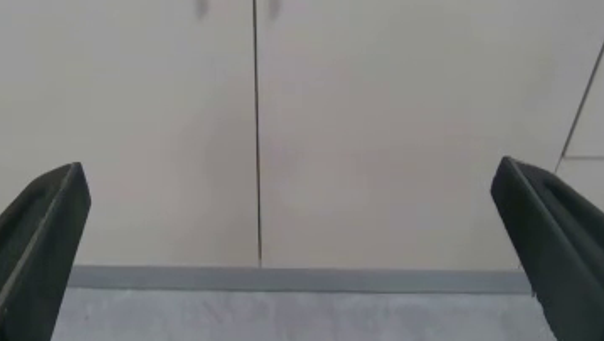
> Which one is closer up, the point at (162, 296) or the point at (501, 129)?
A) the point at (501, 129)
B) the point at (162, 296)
A
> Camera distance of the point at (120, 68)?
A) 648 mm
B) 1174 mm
A
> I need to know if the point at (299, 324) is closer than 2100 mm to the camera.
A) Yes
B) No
A
